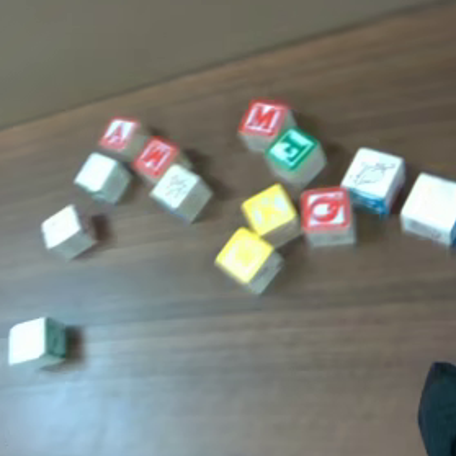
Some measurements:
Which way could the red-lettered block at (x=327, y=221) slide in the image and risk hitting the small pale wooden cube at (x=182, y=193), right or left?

Left

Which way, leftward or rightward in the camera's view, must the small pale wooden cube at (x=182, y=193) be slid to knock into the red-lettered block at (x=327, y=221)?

Rightward

